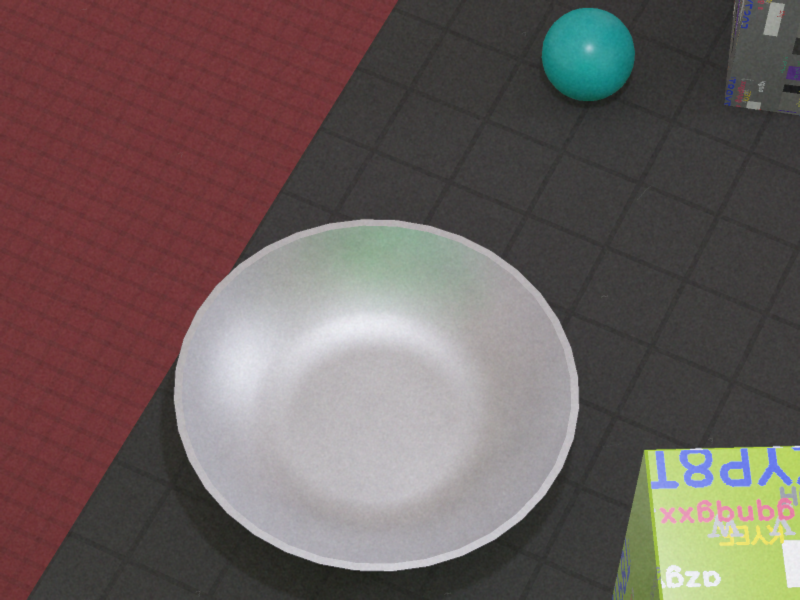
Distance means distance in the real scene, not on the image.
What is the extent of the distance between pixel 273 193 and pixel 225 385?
1065 millimetres

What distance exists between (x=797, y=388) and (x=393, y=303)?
0.550 feet

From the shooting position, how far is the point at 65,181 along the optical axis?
213.1 centimetres

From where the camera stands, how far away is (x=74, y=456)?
200.3 centimetres

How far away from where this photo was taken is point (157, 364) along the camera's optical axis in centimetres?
204.6

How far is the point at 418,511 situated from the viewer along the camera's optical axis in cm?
105.9

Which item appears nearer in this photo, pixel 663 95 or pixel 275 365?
pixel 275 365

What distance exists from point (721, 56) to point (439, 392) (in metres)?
0.214

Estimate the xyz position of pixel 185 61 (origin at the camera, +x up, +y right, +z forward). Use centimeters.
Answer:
(19.4, -17.4, 219.6)

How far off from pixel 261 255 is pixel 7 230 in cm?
105.3

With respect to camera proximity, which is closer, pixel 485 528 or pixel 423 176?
pixel 485 528

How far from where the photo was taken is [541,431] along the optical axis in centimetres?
106.1

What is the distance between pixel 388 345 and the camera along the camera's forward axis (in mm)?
1099

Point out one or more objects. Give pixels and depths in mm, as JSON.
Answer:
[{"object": "ball", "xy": [588, 54], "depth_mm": 1139}]

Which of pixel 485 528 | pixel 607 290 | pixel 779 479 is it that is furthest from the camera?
pixel 607 290

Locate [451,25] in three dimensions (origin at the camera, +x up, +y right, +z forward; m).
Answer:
(0.121, 0.023, 1.190)

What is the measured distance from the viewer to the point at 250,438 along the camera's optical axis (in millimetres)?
1070

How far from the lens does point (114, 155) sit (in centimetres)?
214.6
